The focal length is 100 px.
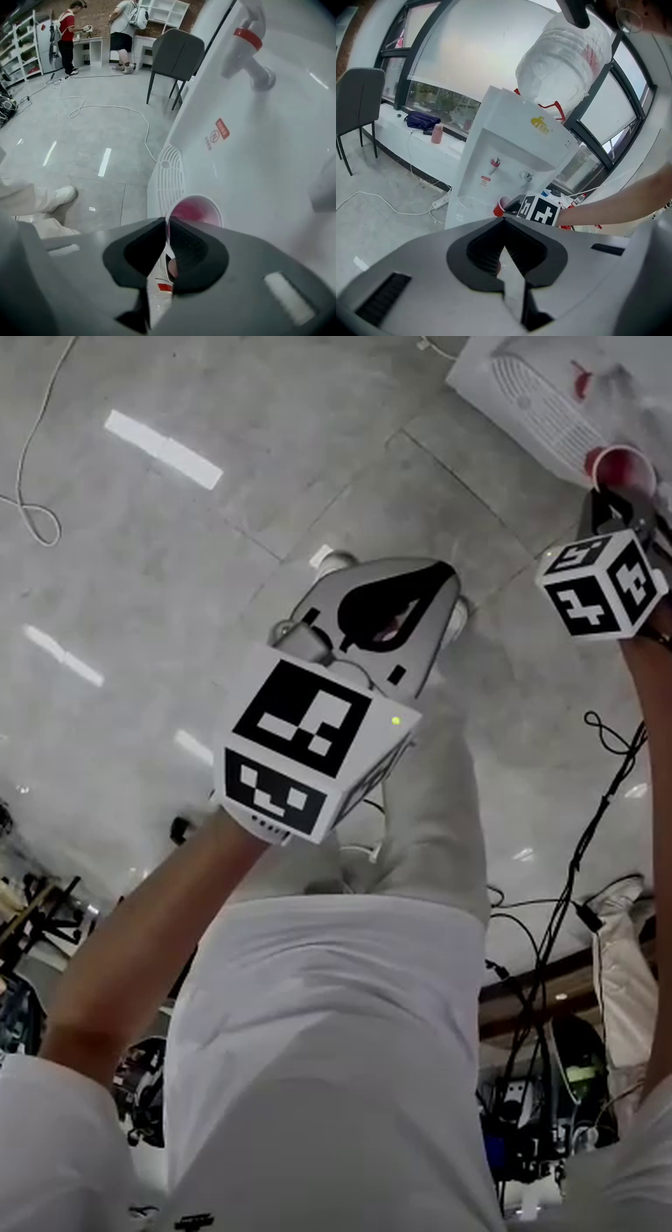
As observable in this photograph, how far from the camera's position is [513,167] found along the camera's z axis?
0.32 m

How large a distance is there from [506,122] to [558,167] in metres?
0.20

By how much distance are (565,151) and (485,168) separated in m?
0.25

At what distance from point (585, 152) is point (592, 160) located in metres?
0.21

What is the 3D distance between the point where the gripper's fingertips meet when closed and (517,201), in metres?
0.20

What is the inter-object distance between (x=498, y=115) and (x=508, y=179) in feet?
0.69

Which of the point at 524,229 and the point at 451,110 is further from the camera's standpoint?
the point at 451,110

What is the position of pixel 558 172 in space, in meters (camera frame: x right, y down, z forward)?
(0.173, 0.013, 0.288)

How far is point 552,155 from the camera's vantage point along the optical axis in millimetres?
251

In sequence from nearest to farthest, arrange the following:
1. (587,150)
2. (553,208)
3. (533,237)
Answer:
(533,237)
(553,208)
(587,150)

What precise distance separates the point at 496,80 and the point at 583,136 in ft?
2.99

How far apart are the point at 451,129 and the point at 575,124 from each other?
1137 mm

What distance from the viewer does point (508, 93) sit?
182mm

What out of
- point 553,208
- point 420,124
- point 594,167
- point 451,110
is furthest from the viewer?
point 594,167

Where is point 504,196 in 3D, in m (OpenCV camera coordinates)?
(0.003, 0.110, 0.372)

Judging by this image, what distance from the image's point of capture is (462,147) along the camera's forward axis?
2.603 feet

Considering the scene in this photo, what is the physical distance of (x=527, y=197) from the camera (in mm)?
218

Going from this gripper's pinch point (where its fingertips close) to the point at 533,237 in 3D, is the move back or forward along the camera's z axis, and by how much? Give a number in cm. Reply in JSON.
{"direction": "back", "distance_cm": 4.5}

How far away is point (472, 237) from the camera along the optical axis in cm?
6.4

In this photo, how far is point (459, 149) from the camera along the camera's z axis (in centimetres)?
75.1

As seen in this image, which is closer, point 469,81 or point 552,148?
point 552,148

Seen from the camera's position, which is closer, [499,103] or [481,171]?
[499,103]

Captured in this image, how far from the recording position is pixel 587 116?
2.448 ft

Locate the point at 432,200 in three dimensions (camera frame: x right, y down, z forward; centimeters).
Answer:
(-58.9, 26.4, 69.4)

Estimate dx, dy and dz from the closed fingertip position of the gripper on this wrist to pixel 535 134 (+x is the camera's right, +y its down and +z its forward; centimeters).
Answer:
(6.2, -13.6, 11.5)

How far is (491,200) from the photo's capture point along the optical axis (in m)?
0.40

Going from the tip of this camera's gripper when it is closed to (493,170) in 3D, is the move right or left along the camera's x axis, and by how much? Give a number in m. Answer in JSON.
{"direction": "left", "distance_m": 0.042}
